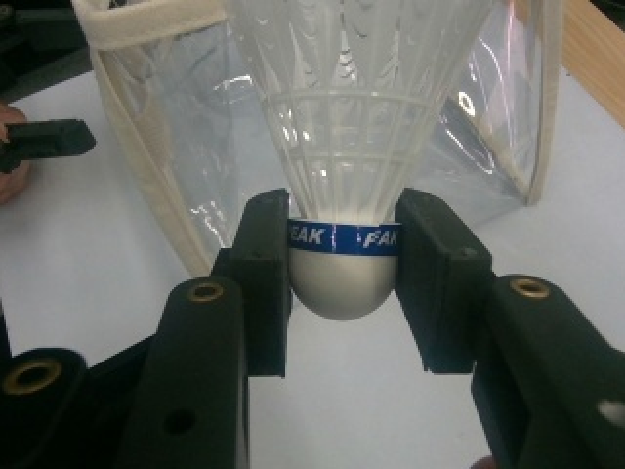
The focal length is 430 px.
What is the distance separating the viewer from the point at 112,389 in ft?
0.209

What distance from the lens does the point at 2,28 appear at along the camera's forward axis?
26.2cm

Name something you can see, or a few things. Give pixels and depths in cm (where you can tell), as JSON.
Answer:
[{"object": "clear plastic bag", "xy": [182, 126]}, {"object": "white feathered shuttlecock", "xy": [358, 118], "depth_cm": 7.9}]

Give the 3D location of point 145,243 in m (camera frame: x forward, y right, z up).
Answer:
(0.319, -0.126, -0.007)

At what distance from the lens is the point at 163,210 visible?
0.565 feet

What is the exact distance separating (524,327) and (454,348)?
0.018 metres

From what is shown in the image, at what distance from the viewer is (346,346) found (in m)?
0.285

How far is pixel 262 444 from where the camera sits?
0.263 metres

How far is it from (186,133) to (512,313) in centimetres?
35.0

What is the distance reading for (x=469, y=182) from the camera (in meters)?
0.327

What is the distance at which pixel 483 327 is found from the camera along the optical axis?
0.073 m

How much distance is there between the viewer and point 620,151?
335 mm

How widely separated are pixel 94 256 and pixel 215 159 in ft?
0.396

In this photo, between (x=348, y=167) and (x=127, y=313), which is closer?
(x=348, y=167)

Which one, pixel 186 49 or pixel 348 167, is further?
pixel 186 49

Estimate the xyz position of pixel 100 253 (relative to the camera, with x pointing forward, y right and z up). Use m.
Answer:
(0.317, -0.159, -0.014)

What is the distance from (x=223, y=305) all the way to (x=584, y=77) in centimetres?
44.7

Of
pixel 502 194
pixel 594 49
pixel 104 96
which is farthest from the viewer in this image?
pixel 594 49
